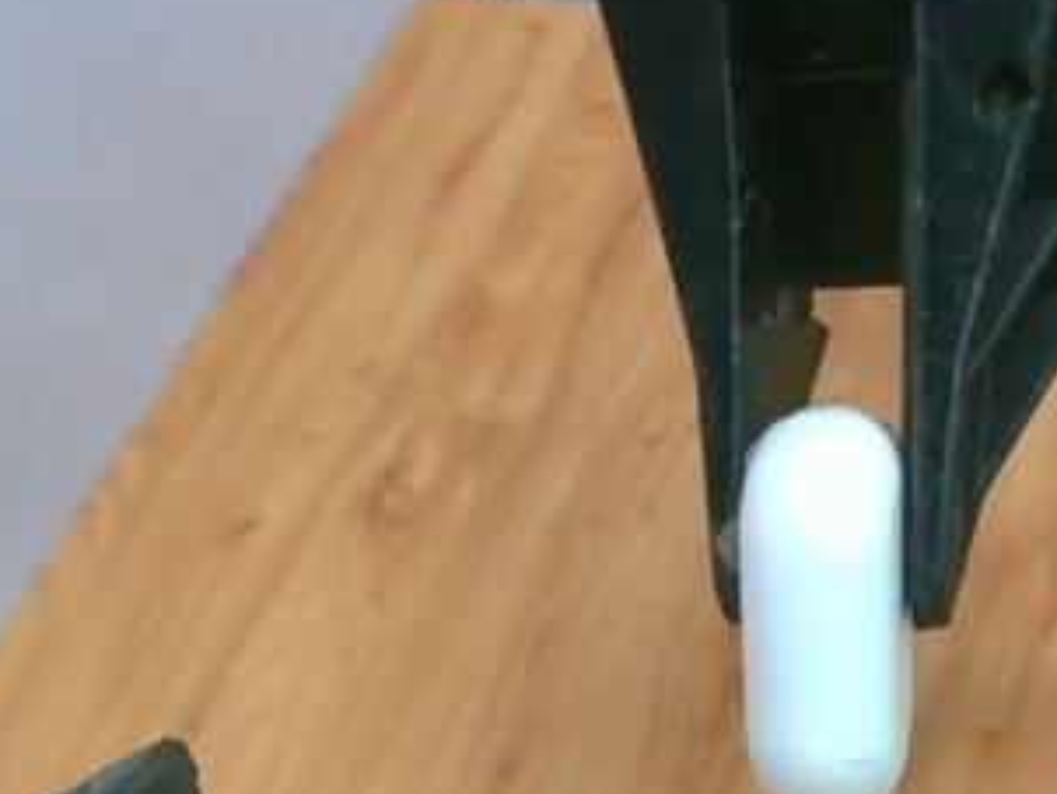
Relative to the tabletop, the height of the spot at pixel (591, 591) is 0.000 meters.
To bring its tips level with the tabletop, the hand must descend 0.409 meters.
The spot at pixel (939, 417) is 0.358 meters above the tabletop.
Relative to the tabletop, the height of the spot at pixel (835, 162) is 0.359 meters.
